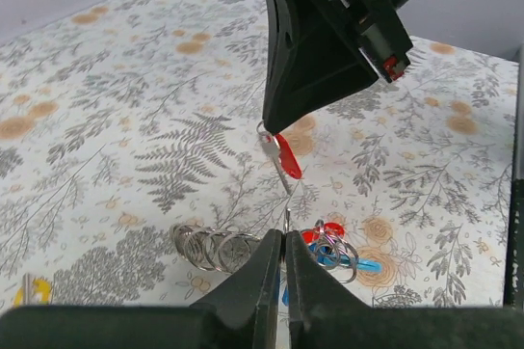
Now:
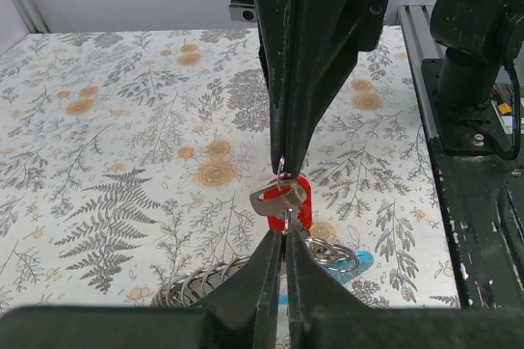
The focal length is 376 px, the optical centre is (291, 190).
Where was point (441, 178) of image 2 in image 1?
[517, 221]
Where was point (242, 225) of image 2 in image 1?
[305, 197]
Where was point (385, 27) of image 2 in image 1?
[502, 60]
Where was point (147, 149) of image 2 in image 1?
[238, 103]
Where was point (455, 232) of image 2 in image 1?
[515, 276]
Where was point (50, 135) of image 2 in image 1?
[157, 64]
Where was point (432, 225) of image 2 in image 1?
[494, 261]
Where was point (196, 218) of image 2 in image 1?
[264, 176]
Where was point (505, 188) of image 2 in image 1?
out of view
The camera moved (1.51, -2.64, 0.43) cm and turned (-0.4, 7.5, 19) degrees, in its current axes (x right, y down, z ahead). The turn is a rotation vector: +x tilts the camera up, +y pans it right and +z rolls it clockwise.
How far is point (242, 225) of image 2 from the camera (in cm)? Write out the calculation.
In image 1: (305, 197)
Lens distortion: small
Corrected for the turn = (305, 197) rotated by (0.4, -7.5, -19) degrees = (258, 198)
Disparity in y = 198 - 225 = -27 px
Pixels from centre = 198 - 190 = 8 px
Depth = (focal length × move down - pixels from centre × move ahead) / disparity = (376 × (-2.64) - 8 × 0.43) / (-27) = (-992.64 - 3.44) / (-27) = -996.08 / (-27) = 36.9 cm
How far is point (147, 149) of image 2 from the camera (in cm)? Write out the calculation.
In image 1: (238, 103)
Lens distortion: small
Corrected for the turn = (238, 103) rotated by (0.4, -7.5, -19) degrees = (160, 128)
Disparity in y = 128 - 149 = -21 px
Pixels from centre = 128 - 190 = -62 px
Depth = (focal length × move down - pixels from centre × move ahead) / disparity = (376 × (-2.64) - (-62) × 0.43) / (-21) = (-992.64 - (-26.66)) / (-21) = -965.98 / (-21) = 46.0 cm
